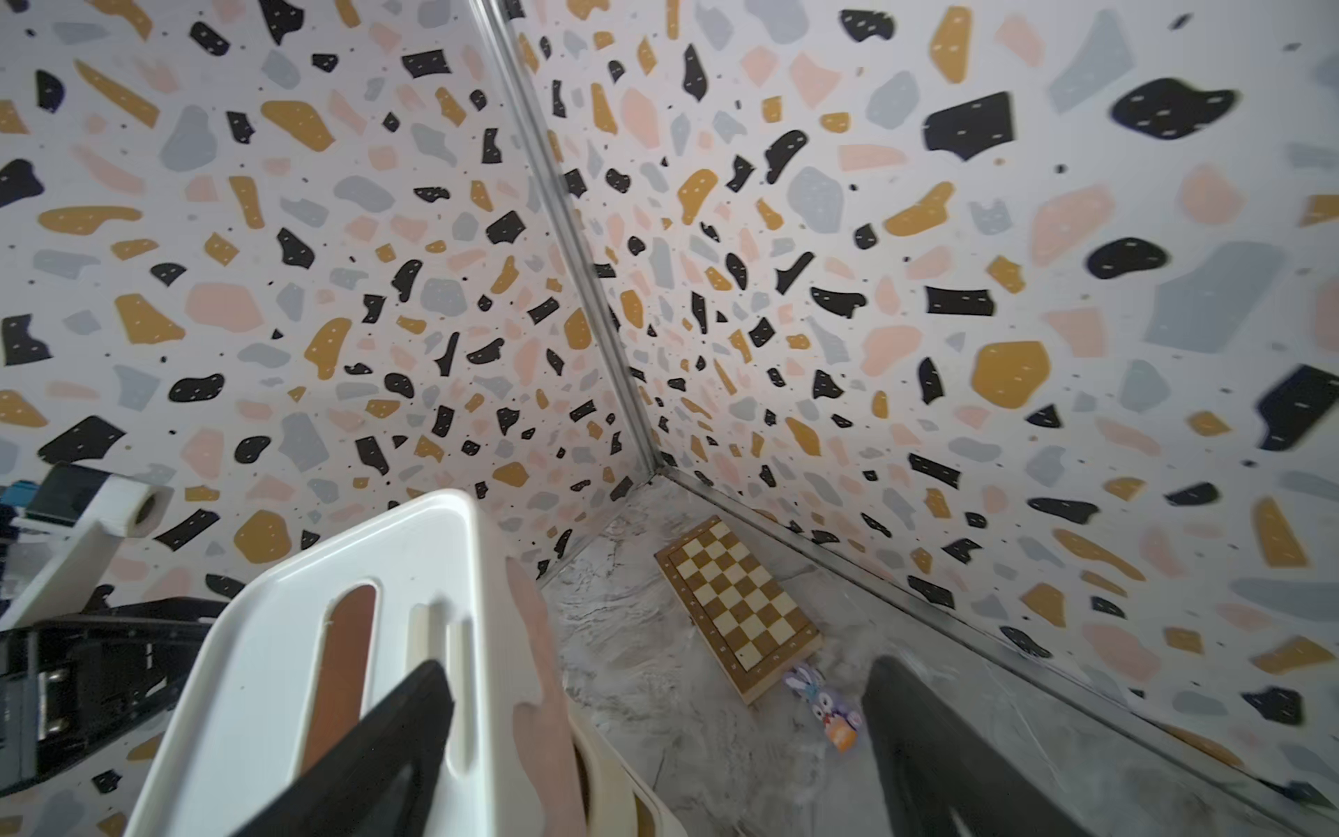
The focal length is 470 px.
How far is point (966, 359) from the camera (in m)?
0.413
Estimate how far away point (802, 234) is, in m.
0.463
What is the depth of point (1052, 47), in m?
0.279
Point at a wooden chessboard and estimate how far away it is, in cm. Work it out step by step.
Pixel: (750, 620)
Endpoints: (689, 532), (785, 670)
Size in pixels = √((785 − 689)² + (670 − 532)²) = 168 px
Physical size ≈ 23.3 cm
Depth = focal length × physical size ÷ size in pixels = 470 × 23.3 ÷ 168 = 65.2 cm
